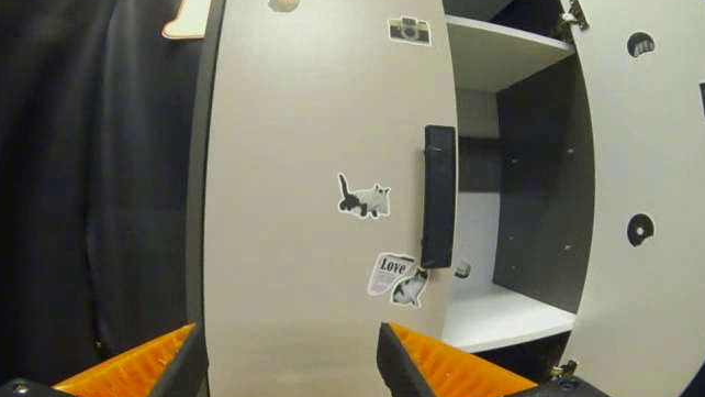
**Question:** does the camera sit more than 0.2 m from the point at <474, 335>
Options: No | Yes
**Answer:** Yes

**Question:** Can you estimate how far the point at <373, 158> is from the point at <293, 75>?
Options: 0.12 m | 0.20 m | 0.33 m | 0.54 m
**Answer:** 0.12 m

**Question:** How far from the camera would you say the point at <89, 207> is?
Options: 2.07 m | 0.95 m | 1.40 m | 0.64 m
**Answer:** 0.64 m

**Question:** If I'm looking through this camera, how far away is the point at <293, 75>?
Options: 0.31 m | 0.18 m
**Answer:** 0.31 m

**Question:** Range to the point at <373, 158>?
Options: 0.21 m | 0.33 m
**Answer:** 0.33 m

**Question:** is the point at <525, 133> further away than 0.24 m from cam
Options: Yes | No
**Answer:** Yes

